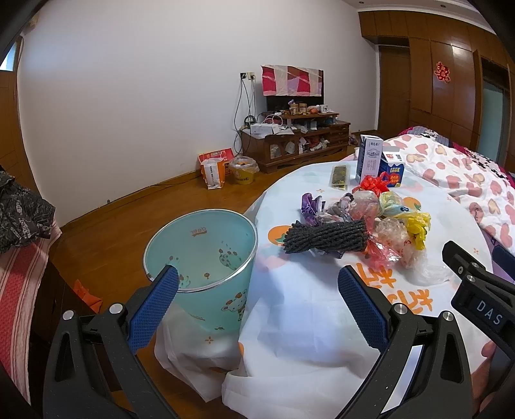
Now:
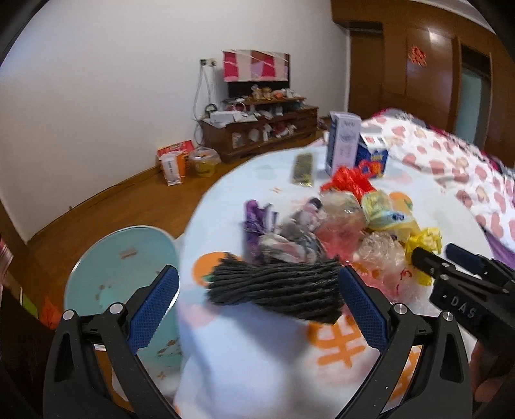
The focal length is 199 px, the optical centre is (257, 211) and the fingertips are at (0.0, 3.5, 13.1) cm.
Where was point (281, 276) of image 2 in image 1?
[333, 227]
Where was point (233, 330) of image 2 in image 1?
[298, 269]
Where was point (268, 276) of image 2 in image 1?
[325, 227]
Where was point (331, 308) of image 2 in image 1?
[360, 242]
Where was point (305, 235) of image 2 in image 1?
[343, 214]
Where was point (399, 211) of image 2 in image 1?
[405, 206]
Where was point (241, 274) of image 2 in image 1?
[307, 230]
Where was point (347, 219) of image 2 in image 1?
[369, 207]
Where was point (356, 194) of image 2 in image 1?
[377, 194]
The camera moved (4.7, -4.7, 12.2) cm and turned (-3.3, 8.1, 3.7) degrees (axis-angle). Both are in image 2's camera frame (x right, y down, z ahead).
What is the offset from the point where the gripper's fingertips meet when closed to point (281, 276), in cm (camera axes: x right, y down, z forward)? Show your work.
In image 1: (333, 227)
Lens distortion: small
With the camera's turn undone = (333, 227) rotated by (3.3, -8.1, -3.7) degrees = (303, 211)
Shift in y = 211 - 276 = -65 px
Pixels from centre = 211 - 211 = 0 px
Depth = (focal length * move down - pixels from centre * move ahead) / shift = (199 * (-4.7) - 0 * 12.2) / (-65) = (-935.3 - 0) / (-65) = -935.3 / (-65) = 14.4 cm
Right of the camera ~ 1.8 cm
Down from the camera ~ 4.9 cm
From the fingertips = (right, down, depth) - fingertips = (1.8, 4.9, 14.4) - (0.0, 3.5, 13.1) = (1.8, 1.4, 1.3) cm
Would the fingertips close on that exact spot? maybe
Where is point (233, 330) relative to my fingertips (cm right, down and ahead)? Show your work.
In image 1: (298, 269)
Lens distortion: too large to triangulate
Estimated depth ~ 16.1 cm
Right of the camera ~ -2.3 cm
Down from the camera ~ 11.1 cm
From the fingertips = (right, down, depth) - fingertips = (-2.3, 11.1, 16.1) - (0.0, 3.5, 13.1) = (-2.3, 7.6, 3.0) cm
Would the fingertips close on that exact spot? no
